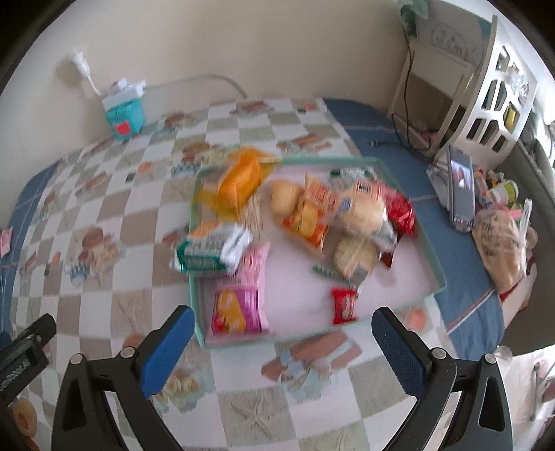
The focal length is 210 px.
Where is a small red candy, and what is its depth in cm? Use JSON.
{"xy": [343, 304], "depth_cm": 20.8}
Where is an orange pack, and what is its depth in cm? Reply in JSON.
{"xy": [239, 180], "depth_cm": 22.3}
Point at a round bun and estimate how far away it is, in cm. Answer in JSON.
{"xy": [361, 212], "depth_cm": 19.0}
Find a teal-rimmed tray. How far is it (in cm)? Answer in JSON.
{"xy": [406, 272], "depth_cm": 24.5}
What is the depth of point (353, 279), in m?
0.22
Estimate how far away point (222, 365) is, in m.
0.18
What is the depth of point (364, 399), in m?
0.17
